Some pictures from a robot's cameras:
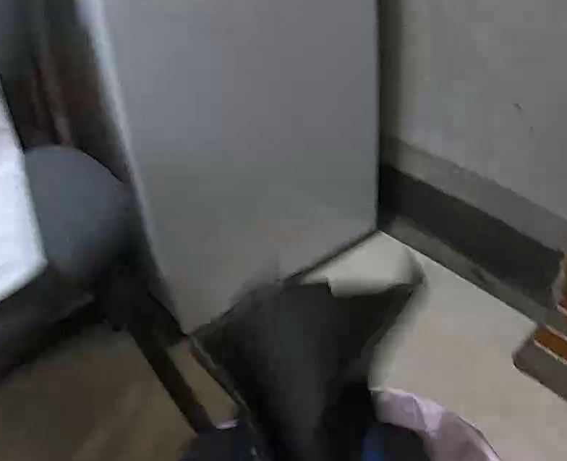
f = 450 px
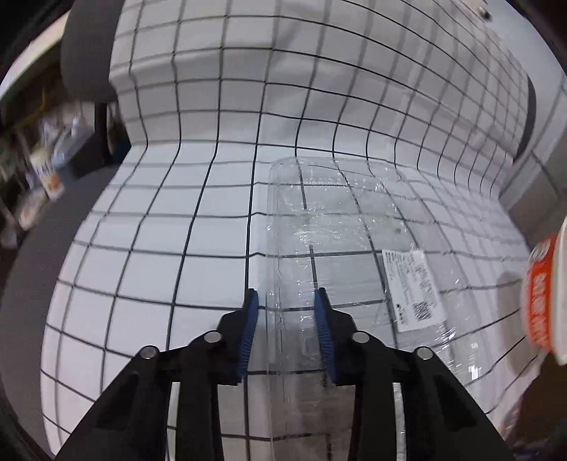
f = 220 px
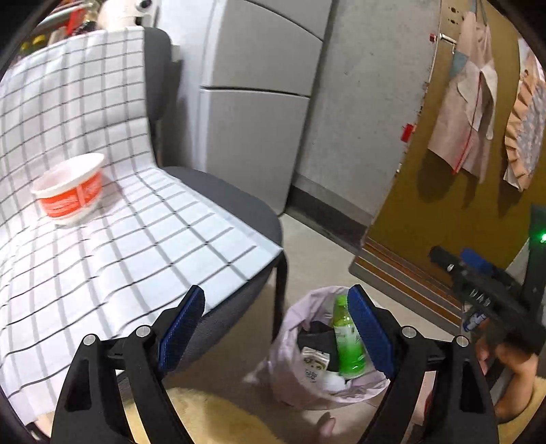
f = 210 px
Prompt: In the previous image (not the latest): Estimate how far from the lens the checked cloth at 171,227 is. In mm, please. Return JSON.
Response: {"result_mm": 157}

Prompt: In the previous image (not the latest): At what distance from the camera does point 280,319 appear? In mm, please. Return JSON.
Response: {"result_mm": 121}

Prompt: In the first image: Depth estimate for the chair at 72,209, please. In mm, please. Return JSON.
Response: {"result_mm": 279}

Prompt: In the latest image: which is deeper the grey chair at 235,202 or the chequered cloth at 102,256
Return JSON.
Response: {"result": "grey chair"}

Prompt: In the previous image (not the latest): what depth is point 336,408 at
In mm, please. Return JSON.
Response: {"result_mm": 90}

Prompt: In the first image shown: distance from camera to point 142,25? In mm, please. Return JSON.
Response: {"result_mm": 514}

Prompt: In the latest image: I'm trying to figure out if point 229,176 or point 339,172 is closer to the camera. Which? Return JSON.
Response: {"result": "point 229,176"}

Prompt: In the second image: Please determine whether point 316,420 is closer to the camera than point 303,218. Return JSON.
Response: {"result": true}

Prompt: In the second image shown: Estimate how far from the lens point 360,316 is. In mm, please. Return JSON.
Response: {"result_mm": 124}

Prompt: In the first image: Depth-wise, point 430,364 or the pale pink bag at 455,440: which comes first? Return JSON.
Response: {"result": "pale pink bag at 455,440"}

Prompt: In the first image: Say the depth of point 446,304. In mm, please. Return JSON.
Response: {"result_mm": 818}

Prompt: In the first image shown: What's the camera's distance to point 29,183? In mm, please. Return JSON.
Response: {"result_mm": 335}

